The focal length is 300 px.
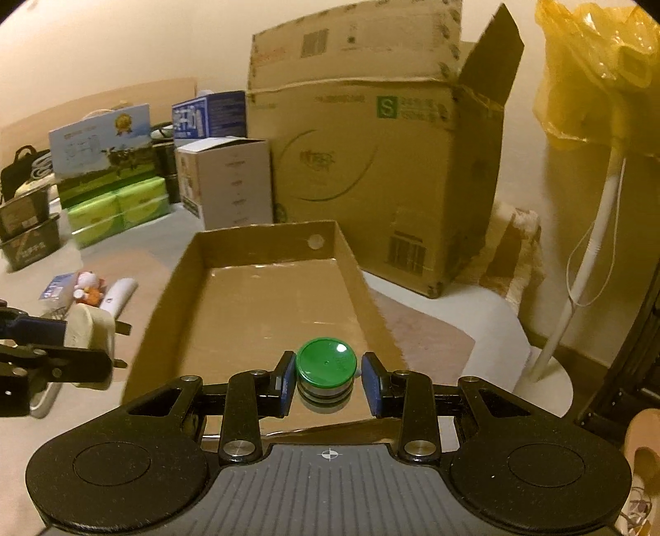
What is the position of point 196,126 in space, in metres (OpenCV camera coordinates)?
(-0.272, -0.329, 0.536)

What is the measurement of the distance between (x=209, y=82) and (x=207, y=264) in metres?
1.67

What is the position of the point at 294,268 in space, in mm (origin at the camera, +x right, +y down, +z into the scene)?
(-50, -26, 454)

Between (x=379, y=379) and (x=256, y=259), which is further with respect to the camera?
(x=256, y=259)

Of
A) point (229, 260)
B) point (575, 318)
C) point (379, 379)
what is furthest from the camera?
point (575, 318)

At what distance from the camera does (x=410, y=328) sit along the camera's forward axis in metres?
0.34

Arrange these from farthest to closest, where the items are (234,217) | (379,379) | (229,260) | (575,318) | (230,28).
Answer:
1. (230,28)
2. (575,318)
3. (234,217)
4. (229,260)
5. (379,379)

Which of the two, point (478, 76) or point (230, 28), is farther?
point (230, 28)

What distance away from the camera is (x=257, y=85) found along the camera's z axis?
1.476 feet

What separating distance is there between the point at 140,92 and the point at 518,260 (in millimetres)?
1992

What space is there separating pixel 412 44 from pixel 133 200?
0.65 meters

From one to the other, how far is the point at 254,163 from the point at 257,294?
228 mm

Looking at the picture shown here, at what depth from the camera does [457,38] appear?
22.7 cm

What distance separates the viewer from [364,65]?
12.12 inches

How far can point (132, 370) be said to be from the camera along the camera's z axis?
0.657ft

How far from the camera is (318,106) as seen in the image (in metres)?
0.38

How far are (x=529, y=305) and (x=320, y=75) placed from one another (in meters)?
0.94

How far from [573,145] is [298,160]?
23.50 inches

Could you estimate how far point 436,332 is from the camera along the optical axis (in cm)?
33.7

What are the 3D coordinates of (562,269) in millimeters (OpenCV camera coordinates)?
(716, -51, 746)

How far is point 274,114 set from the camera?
446 mm

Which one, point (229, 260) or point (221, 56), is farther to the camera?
point (221, 56)

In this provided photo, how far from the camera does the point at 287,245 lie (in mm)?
458
